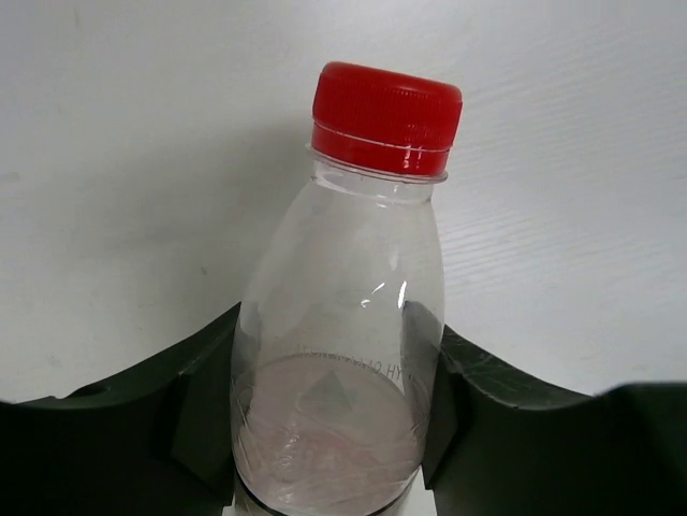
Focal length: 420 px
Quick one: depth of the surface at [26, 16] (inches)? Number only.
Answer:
5.7
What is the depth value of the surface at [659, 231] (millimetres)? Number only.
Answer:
202
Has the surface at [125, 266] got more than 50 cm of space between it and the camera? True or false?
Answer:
False.
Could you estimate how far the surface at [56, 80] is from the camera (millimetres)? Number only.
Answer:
154
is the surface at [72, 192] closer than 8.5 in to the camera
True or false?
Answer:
True.
